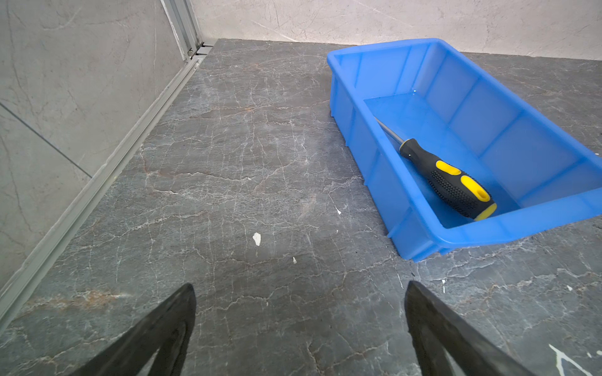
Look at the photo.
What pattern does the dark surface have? It has thin, pale, crack-like veins running across it, like marble.
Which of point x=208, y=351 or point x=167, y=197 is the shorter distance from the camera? Point x=208, y=351.
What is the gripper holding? The gripper isn't holding anything; its fingers are open and empty.
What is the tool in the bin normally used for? Turning screws.
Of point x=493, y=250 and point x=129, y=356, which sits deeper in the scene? Point x=493, y=250.
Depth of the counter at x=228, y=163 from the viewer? 21.6 centimeters.
